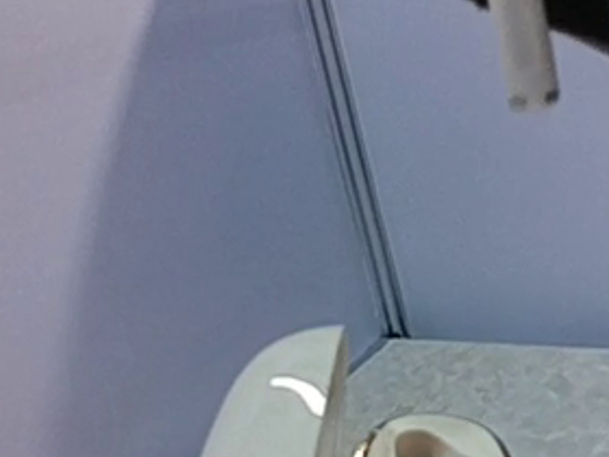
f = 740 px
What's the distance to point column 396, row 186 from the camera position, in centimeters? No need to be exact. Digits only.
108
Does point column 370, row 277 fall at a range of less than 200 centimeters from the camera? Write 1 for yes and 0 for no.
1
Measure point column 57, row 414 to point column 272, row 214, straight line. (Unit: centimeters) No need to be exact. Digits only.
39
